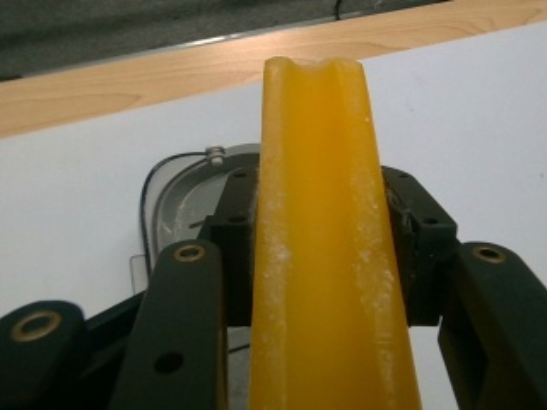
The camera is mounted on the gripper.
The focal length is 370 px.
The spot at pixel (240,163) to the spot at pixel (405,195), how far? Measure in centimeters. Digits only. 11.7
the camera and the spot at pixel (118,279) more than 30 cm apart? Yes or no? no
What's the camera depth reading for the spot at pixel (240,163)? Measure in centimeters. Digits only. 19.6
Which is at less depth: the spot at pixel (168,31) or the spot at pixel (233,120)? spot at pixel (233,120)
